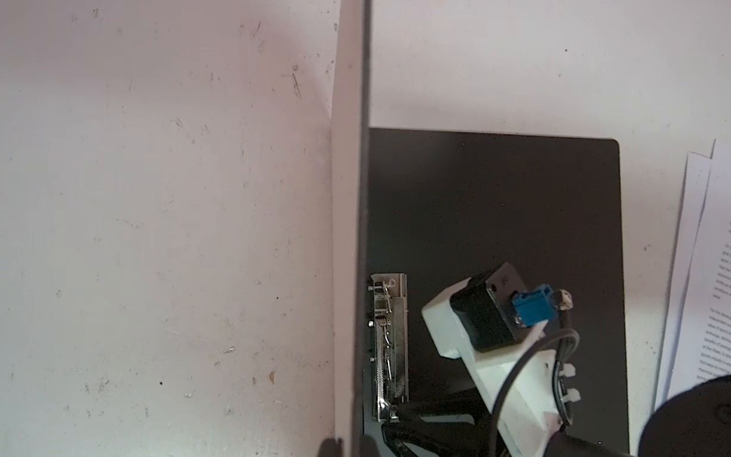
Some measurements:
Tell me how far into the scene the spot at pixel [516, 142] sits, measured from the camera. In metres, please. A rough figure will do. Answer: ~0.34m
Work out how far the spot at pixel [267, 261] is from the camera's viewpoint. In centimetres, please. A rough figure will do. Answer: ~28cm
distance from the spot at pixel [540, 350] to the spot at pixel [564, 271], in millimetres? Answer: ~172mm
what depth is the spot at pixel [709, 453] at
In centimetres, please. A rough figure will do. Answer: ~13cm
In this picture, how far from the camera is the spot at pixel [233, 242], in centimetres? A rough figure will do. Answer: ~27cm
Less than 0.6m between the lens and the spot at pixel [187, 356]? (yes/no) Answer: Yes
